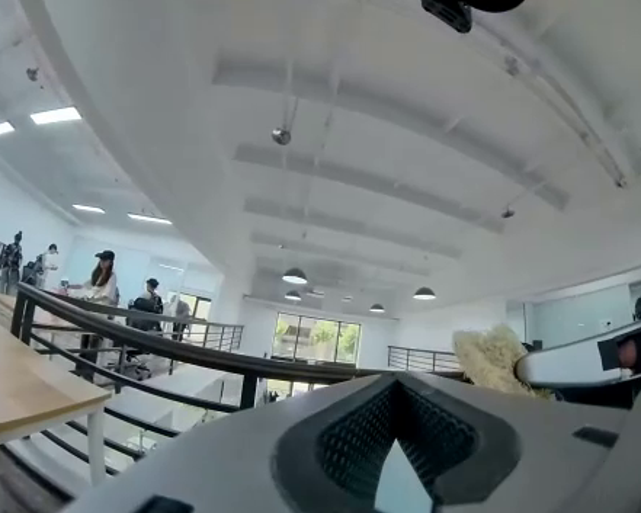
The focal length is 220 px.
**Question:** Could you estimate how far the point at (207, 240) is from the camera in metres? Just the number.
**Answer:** 3.81

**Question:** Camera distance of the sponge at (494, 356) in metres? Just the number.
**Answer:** 0.13

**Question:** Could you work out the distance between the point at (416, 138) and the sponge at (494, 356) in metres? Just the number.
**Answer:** 3.36

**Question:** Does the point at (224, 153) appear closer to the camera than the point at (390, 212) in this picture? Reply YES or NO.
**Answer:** YES.

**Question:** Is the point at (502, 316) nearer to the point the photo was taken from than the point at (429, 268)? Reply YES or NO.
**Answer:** YES.

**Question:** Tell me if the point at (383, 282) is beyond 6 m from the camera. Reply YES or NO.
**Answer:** YES.

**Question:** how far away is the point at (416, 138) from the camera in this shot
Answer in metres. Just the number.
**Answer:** 2.71

